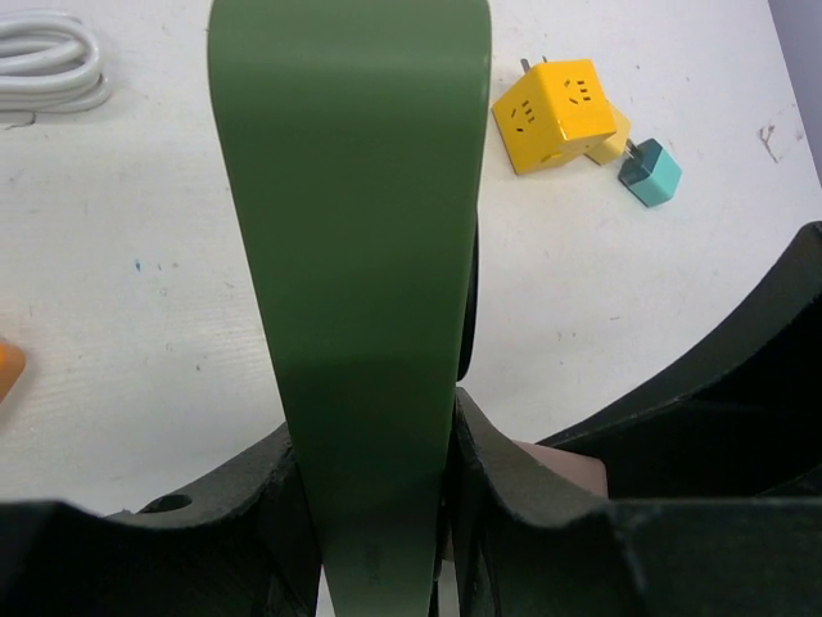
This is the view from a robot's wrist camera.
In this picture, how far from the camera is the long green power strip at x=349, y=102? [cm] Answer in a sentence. It's about 5.2 cm away.
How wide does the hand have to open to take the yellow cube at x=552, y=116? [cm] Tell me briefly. roughly 7.8 cm
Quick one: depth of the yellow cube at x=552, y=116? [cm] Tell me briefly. Close to 34.5 cm.
